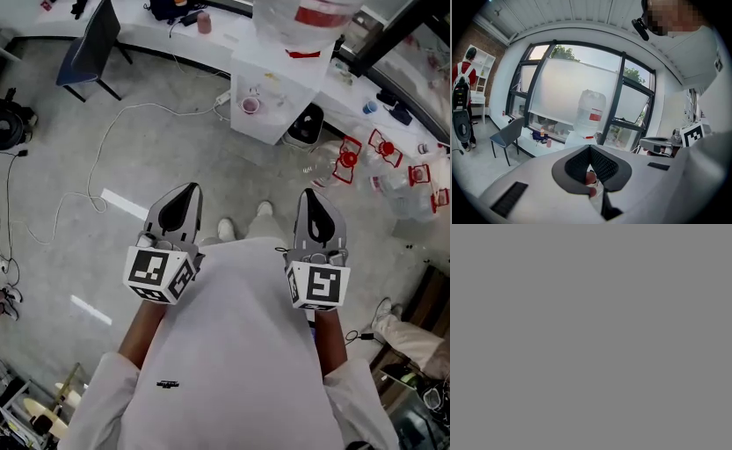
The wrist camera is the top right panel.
Along the camera's viewing axis, the bottle at (x=589, y=110) is 54 cm out.
In the comparison between the spot at (x=583, y=64) and the spot at (x=580, y=115), the closer to the camera is the spot at (x=580, y=115).
The spot at (x=634, y=134) is at a depth of 132 cm.
The distance from the camera to the spot at (x=543, y=75) comes out to 112 cm.
The camera depth at the spot at (x=544, y=100) is 115 cm.
